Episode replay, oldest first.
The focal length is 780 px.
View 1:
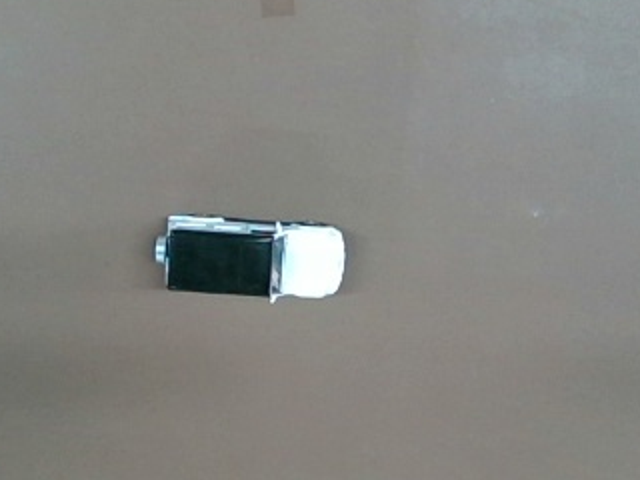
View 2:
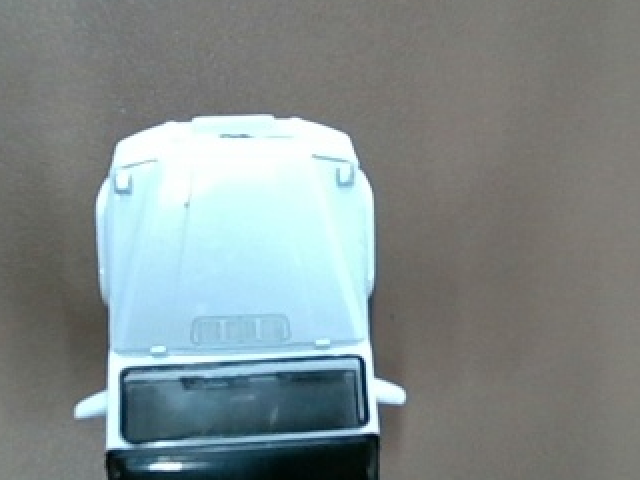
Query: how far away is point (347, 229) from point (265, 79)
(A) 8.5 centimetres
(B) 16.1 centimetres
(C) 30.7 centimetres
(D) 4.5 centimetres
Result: D
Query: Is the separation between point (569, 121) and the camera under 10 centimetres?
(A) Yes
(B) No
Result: B
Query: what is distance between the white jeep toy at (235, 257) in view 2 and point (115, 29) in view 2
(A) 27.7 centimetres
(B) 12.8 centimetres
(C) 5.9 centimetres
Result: C
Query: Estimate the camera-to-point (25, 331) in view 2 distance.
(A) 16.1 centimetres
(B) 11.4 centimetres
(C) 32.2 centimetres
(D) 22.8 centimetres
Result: A
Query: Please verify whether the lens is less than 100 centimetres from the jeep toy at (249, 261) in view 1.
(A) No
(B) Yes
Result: B
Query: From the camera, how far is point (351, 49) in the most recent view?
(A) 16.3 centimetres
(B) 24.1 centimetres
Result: A
